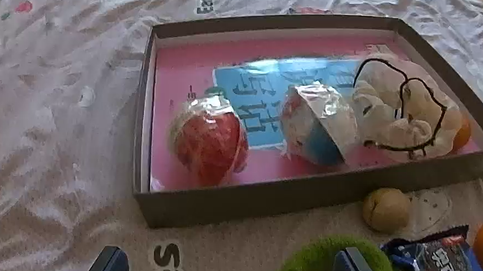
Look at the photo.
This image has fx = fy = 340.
Query: i need the depth for the red ball at (210,143)
Answer in cm. Leave out the unit.
Result: 20.3
Query: From the camera, how far is the shallow grey box at (201,205) (cm)? Leave out the unit.
Result: 20.7
Query: Looking at the picture, what's the actual width of the red ball at (210,143) (cm)? Leave out the unit.
Result: 4.3
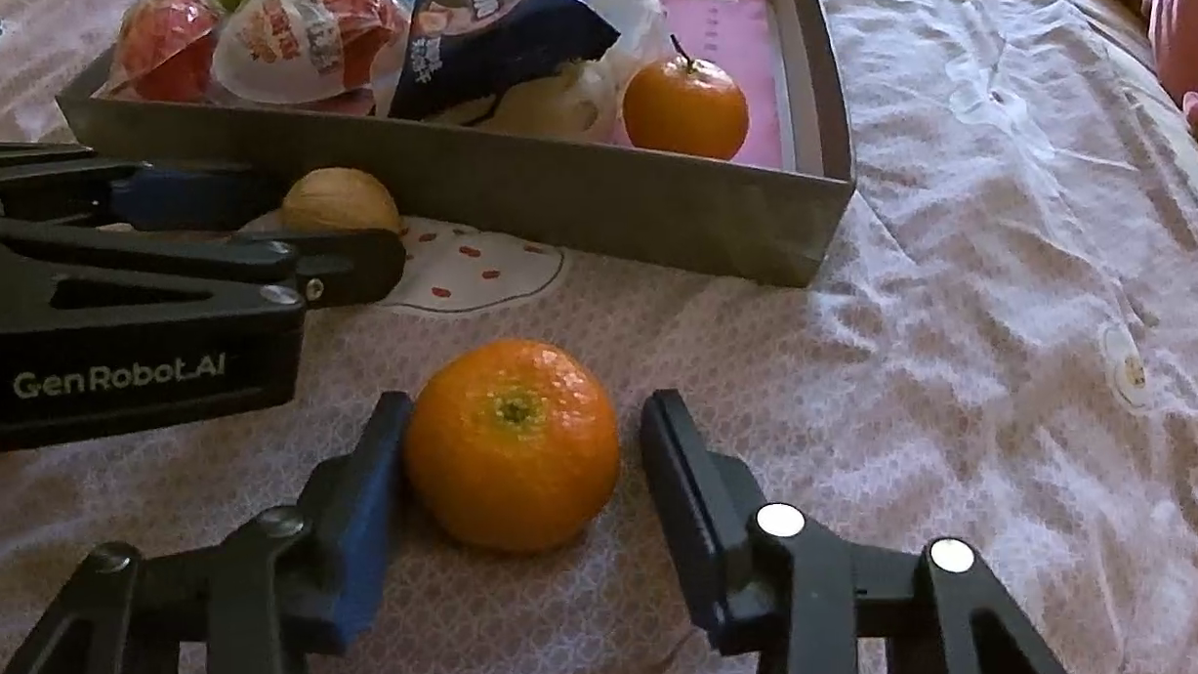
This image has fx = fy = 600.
Query: i need the depth for the orange at (509,444)
Answer in cm. Leave out the unit.
Result: 9.5
Query: From the camera, how far is the blue biscuit packet at (503,17) (cm)? Leave out the unit.
Result: 15.0
Query: Looking at the picture, what's the actual width of the orange at (509,444) (cm)? Leave out the unit.
Result: 3.8
